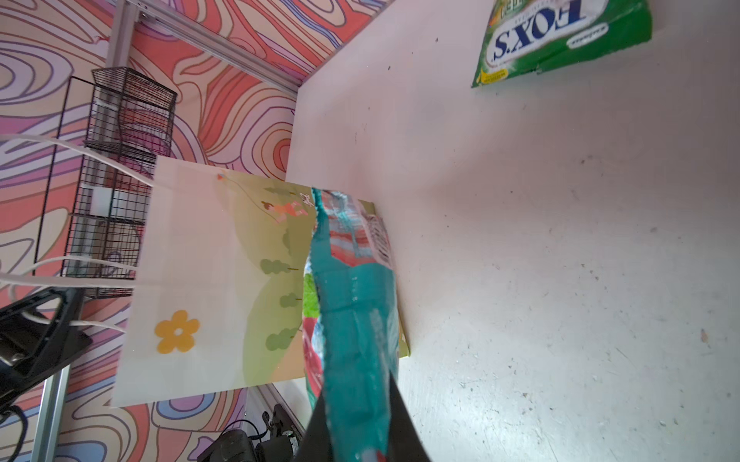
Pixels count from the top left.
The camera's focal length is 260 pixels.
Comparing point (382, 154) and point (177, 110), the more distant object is point (177, 110).
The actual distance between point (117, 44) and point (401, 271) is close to 70.5 cm.
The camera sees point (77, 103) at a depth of 50.9 cm.
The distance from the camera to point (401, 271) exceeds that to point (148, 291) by 17.1 cm.
